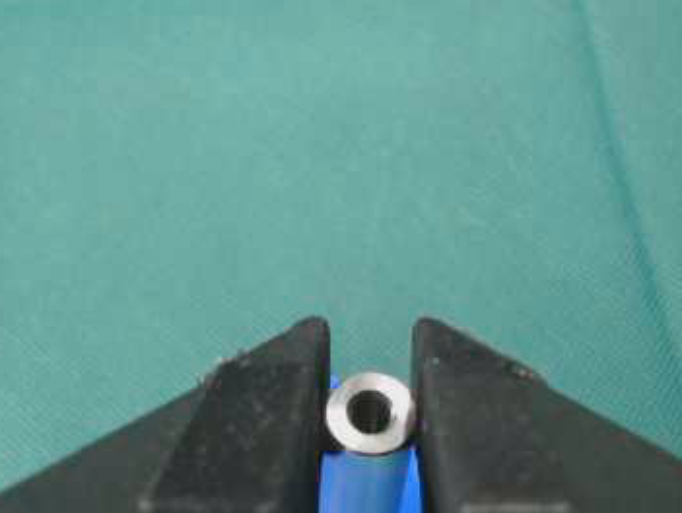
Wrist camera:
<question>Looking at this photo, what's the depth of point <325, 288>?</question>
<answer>It's 0.278m away.</answer>
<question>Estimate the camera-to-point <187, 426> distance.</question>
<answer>That's 0.113m.</answer>
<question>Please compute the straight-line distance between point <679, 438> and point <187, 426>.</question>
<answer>Approximately 0.169m.</answer>
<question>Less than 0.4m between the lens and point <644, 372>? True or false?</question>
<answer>True</answer>
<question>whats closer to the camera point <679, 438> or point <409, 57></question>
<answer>Point <679, 438> is closer.</answer>
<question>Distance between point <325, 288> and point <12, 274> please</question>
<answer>Roughly 0.069m in a straight line.</answer>
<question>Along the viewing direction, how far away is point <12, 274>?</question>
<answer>About 0.279m from the camera.</answer>
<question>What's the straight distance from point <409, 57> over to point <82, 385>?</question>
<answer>Close to 0.114m.</answer>
